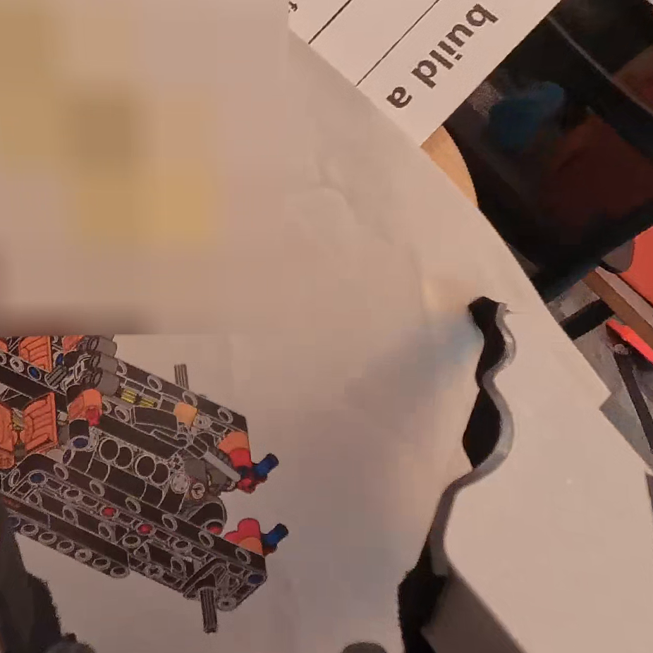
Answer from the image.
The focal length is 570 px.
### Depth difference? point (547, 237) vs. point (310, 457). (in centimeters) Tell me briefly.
87.0 cm more distance.

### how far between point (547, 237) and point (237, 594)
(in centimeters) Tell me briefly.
Looks like 96.4 cm.

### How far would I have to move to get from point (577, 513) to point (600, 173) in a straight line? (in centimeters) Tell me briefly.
Straight line: 89.6 cm.

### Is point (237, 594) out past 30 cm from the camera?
Nope.

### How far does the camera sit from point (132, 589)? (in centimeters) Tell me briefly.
Maybe 12.6 cm.

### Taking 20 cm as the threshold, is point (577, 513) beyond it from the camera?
Nope.

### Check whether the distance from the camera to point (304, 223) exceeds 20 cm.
Nope.

